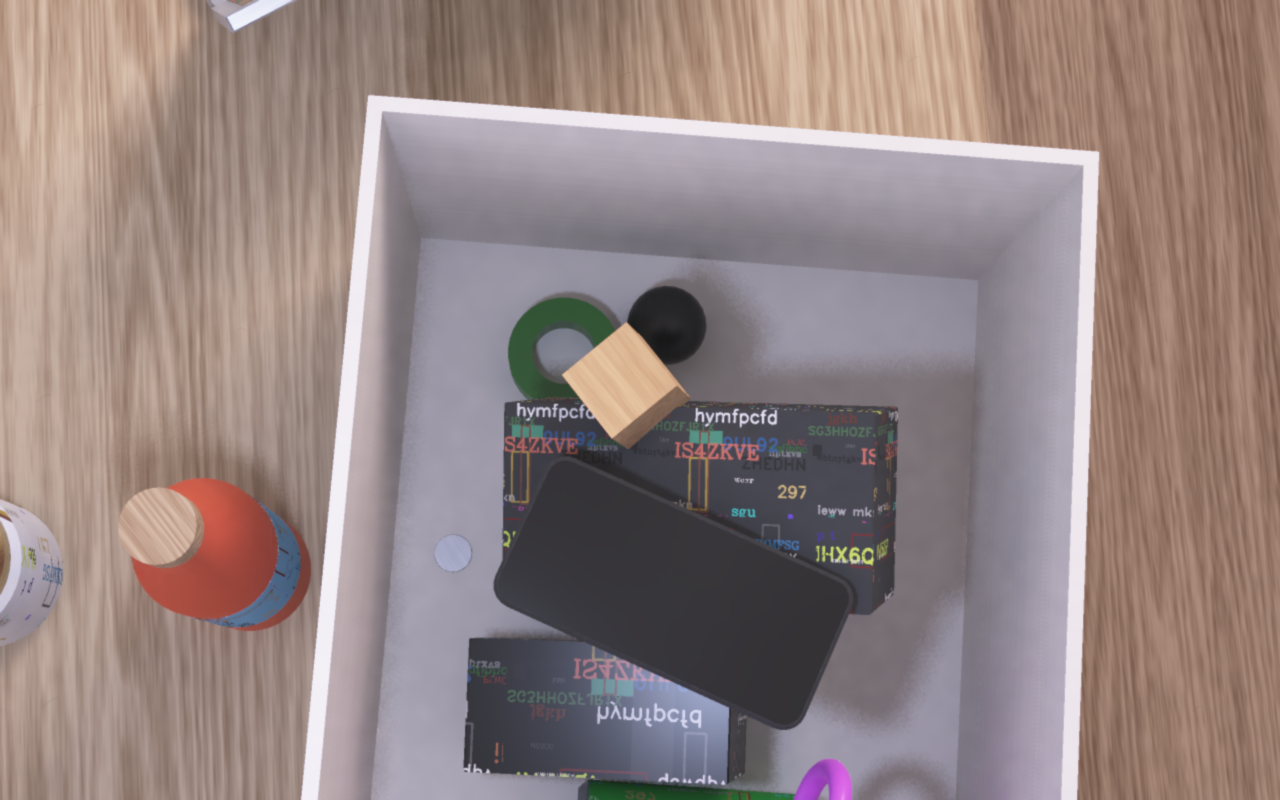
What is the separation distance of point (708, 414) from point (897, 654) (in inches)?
8.08

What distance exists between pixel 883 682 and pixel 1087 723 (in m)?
0.878

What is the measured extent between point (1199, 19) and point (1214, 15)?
0.050ft

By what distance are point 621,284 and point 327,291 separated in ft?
0.494

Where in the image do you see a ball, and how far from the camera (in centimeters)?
(669, 323), 99.1 centimeters

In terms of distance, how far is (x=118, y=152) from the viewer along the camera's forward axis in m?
1.039

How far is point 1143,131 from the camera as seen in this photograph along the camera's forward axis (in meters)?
1.913

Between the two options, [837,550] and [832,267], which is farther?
[832,267]

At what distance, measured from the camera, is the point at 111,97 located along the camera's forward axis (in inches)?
41.07

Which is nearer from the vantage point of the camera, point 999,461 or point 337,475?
point 337,475

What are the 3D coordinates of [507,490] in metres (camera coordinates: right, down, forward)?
(-0.059, 0.041, 0.902)

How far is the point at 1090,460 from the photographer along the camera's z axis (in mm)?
1861

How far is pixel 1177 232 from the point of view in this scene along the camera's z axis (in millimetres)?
1899

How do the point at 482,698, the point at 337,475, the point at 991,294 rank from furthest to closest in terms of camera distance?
the point at 991,294, the point at 482,698, the point at 337,475

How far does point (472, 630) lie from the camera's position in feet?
3.291

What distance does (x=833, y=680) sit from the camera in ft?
3.298

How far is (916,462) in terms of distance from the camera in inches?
40.32

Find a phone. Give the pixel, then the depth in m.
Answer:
(674, 592), 0.852 m

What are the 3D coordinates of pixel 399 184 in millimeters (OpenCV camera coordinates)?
(-108, -97, 909)
